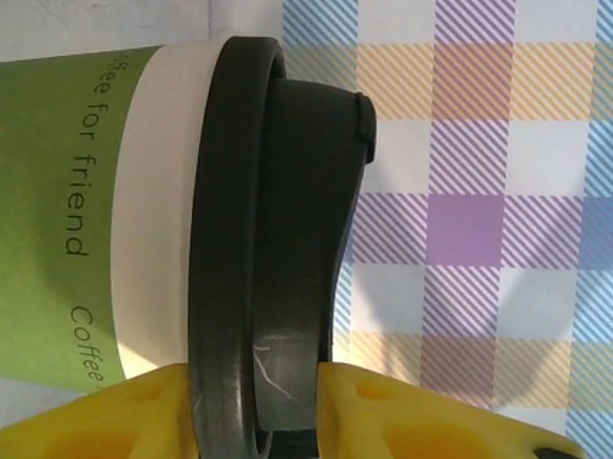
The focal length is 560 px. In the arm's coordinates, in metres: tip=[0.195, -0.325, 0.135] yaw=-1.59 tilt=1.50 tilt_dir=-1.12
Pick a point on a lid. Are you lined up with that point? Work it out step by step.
Lid: at (261, 265)
Spot straight below the gripper: (257, 393)
Offset right in the image ≈ -0.002 m
Offset up in the image ≈ 0.022 m
Image right, in the arm's axes = (cos(yaw), sin(yaw)) = (cos(-1.59), sin(-1.59)) = (-0.019, -1.000)
Image up, in the arm's axes = (-sin(yaw), cos(yaw)) = (1.000, -0.019)
Move = offset right · image right + offset up · image up = -0.002 · (-0.019, -1.000) + 0.022 · (1.000, -0.019) = (0.022, 0.002) m
Target = tip + move = (0.195, -0.325) + (0.022, 0.002) = (0.217, -0.323) m
Length of the move = √(0.022² + 0.002²) = 0.022 m
Lined up (within 0.02 m)? 0.022 ≥ 0.02, so no
